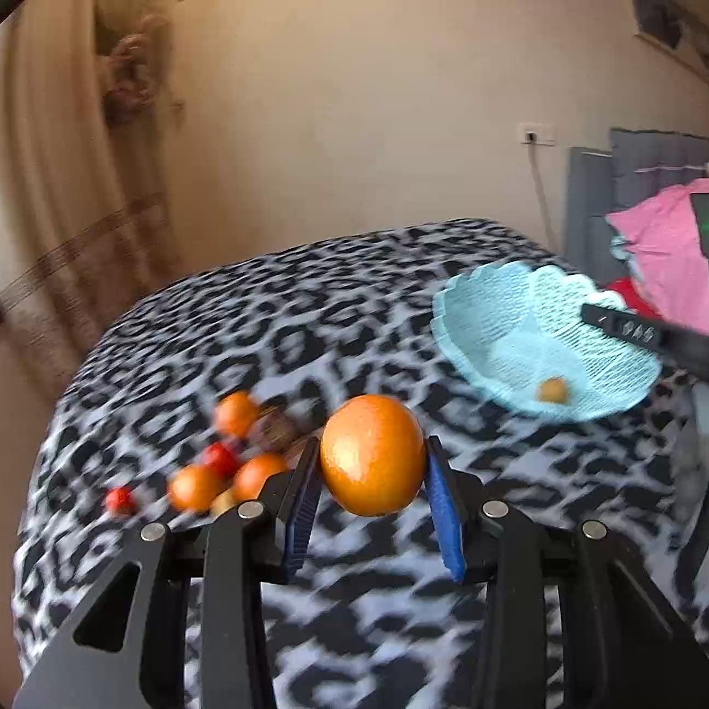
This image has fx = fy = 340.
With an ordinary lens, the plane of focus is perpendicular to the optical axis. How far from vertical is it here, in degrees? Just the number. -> 40
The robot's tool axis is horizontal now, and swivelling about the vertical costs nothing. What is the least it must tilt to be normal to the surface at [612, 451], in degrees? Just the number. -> 90
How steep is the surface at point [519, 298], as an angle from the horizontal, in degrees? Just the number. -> 48
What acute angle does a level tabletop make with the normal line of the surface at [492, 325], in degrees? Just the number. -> 54
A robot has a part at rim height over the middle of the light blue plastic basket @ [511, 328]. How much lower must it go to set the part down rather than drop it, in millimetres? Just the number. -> 53
